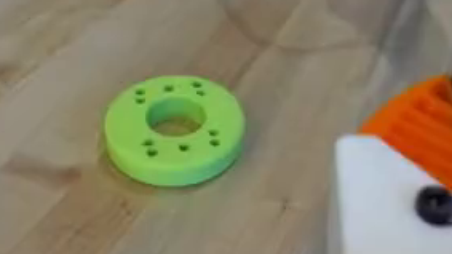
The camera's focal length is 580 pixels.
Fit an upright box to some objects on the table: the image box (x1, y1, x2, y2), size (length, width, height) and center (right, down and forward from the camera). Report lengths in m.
green plastic ring: [104, 75, 246, 187], [0.084, 0.081, 0.020], [-0.032, 0.004, 0.387] m

